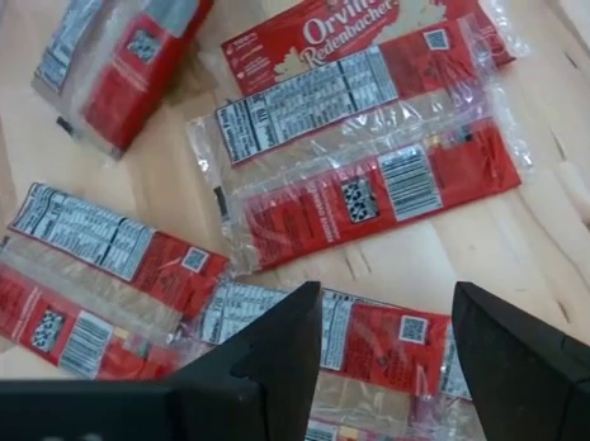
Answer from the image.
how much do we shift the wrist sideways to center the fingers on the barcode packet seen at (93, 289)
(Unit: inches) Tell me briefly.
Approximately 6.6 inches left.
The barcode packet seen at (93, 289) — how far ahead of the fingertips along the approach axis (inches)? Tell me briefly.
4.9 inches more.
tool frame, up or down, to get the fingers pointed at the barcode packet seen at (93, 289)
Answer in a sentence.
The gripper should go down.
